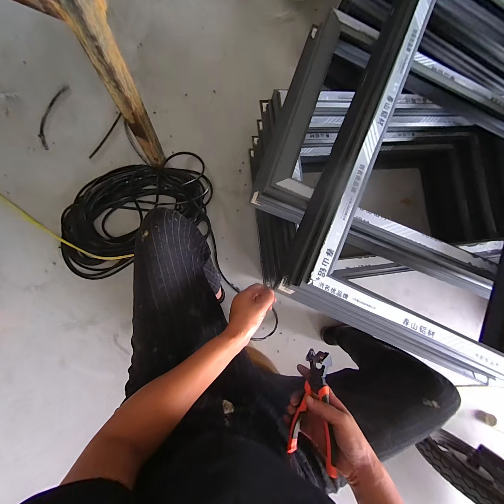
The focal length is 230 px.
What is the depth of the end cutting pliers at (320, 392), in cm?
39.7
